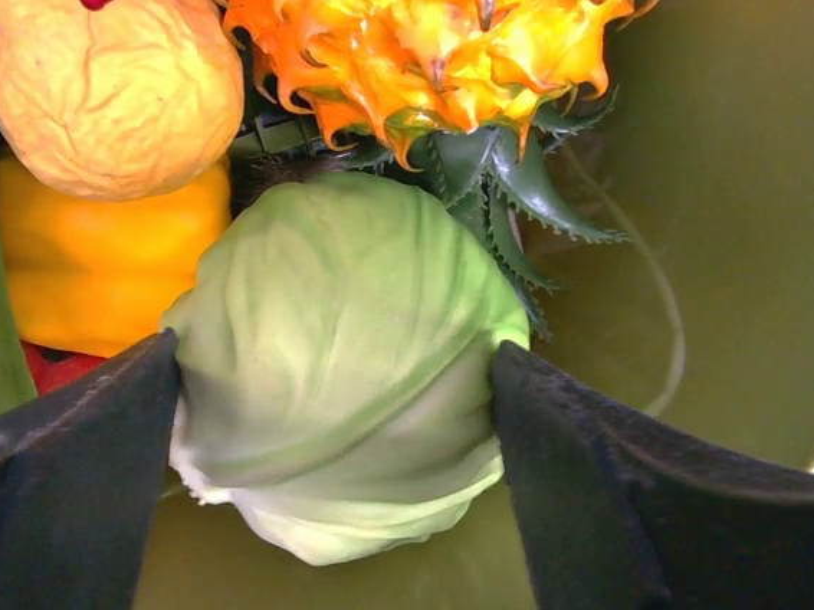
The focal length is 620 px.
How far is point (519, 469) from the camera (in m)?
0.120
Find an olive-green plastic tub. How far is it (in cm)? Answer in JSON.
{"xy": [757, 121], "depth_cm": 13.1}
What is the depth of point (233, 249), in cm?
14.5
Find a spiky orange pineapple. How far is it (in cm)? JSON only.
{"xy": [422, 20], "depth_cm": 11.0}
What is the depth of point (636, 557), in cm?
7.2
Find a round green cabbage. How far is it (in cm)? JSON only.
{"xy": [350, 311], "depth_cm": 13.2}
